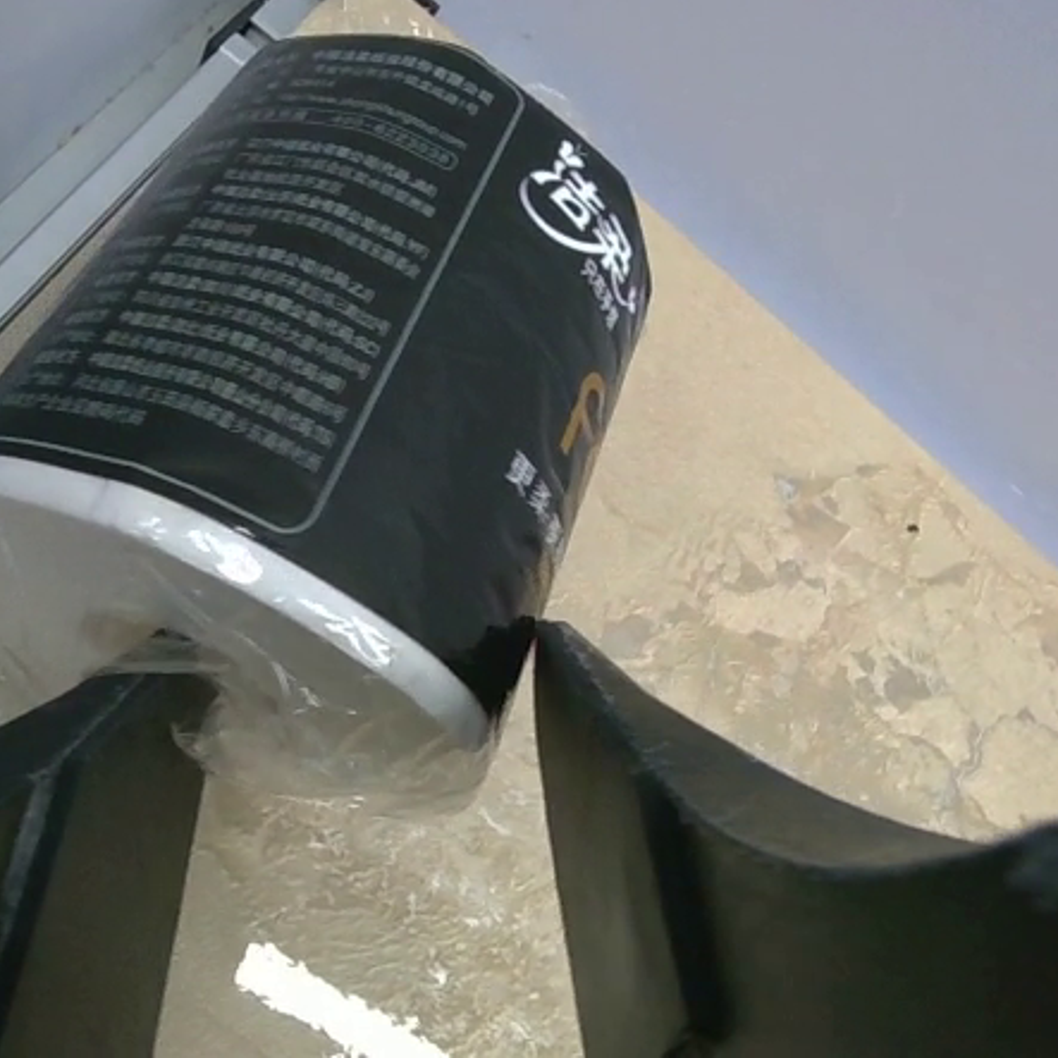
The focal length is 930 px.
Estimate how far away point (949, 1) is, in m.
0.25
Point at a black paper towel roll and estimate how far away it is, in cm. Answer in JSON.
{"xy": [297, 435], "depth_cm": 11.3}
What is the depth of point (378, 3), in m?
0.29
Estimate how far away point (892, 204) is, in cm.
29.8
